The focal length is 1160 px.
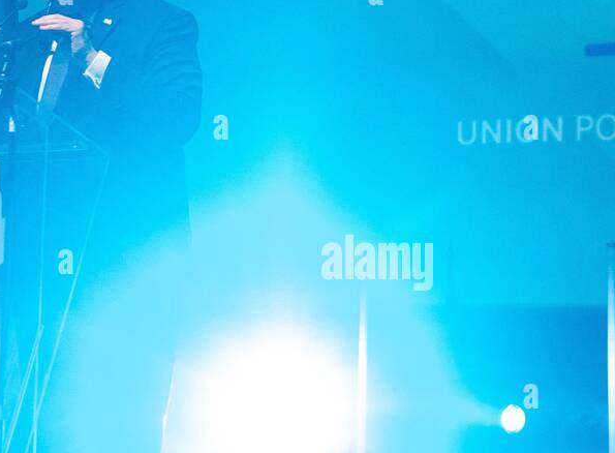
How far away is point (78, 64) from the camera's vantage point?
3.44 m

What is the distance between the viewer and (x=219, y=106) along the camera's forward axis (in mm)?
3340

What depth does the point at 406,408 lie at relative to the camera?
10.3 feet

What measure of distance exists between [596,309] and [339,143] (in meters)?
0.84

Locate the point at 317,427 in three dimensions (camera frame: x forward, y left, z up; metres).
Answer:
(3.17, -0.03, -0.55)

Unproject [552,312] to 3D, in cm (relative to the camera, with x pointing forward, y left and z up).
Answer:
(308, -66, -23)

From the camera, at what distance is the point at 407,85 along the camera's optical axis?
3223mm

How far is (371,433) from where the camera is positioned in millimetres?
3152

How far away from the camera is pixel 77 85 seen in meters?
3.43

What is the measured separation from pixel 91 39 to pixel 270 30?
0.54 metres

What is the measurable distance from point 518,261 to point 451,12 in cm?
70

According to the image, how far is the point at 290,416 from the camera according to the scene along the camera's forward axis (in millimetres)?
3186

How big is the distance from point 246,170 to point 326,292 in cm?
42

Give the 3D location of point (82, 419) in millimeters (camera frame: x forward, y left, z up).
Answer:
(3245, 627, -538)

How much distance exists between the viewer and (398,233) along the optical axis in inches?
126

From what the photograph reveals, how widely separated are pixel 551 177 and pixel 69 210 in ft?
4.46

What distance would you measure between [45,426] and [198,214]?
73 cm

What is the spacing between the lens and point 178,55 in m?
3.37
